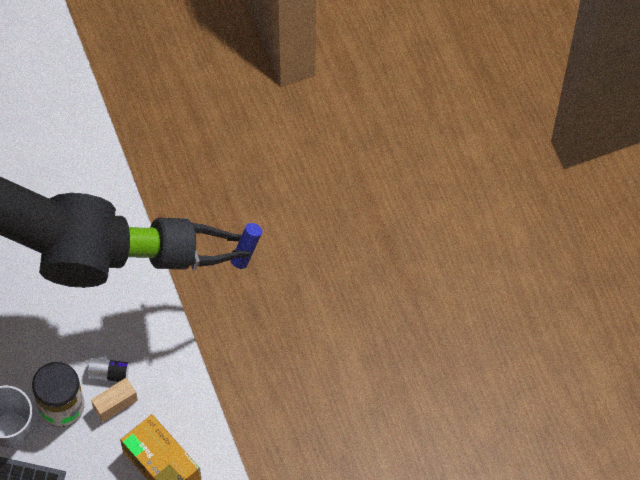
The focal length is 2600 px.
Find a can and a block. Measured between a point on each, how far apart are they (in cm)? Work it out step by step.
Can: at (58, 394), depth ≈ 404.2 cm
Block: at (114, 399), depth ≈ 411.1 cm
Offset across the image ≈ 8.2 cm
Depth offset = 411.1 − 404.2 = 6.9 cm
Straight-line distance = √(offset across the image² + depth offset²) = √(8.2² + 6.9²) = 10.7 cm
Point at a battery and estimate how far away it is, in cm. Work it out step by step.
Location: (108, 369)
Opposite edges: (88, 367), (127, 372)
Size in pixels = √((127 − 88)² + (372 − 367)²) = 39 px
True size ≈ 6.2 cm
Depth = focal length × true size / size in pixels = 2600 × 6.2 / 39 = 413.3 cm
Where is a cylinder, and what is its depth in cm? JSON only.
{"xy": [247, 244], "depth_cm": 402.9}
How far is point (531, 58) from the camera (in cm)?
541.5
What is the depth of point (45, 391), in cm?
404.4
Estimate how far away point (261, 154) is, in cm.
533.1
